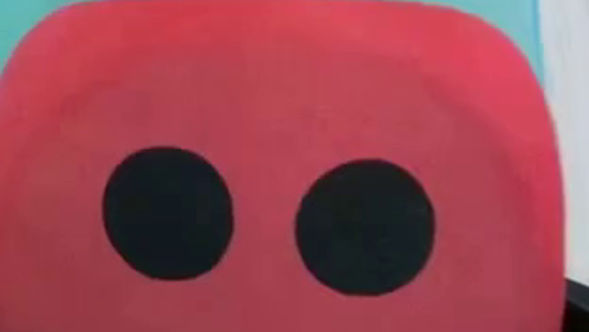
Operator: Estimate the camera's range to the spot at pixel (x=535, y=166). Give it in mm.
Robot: 77
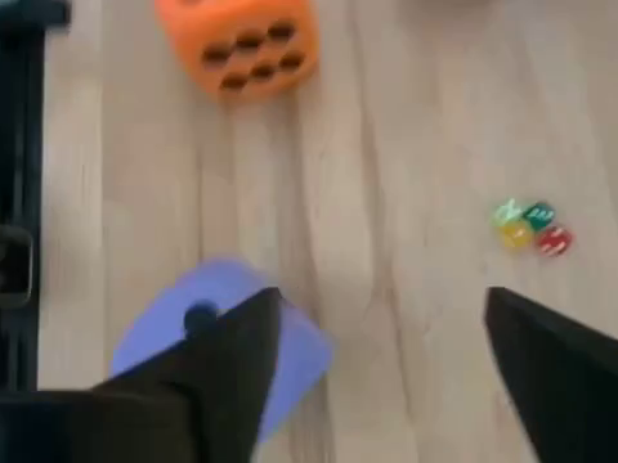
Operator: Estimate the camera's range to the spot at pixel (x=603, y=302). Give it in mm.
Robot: 233
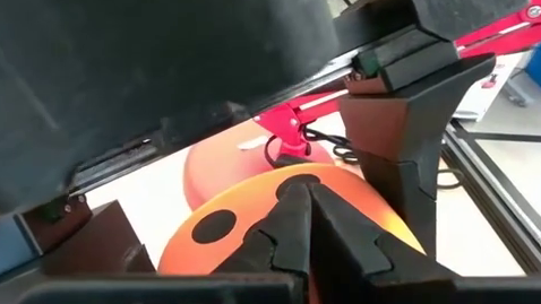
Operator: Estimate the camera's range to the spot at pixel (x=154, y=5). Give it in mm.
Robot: 63
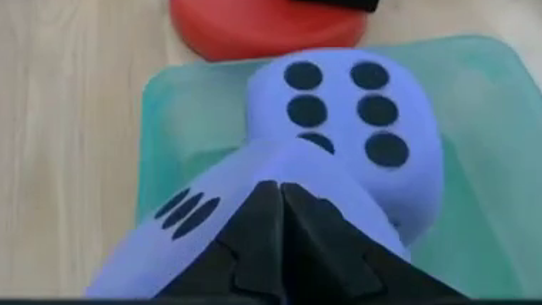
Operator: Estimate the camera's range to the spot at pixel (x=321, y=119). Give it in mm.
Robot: 166
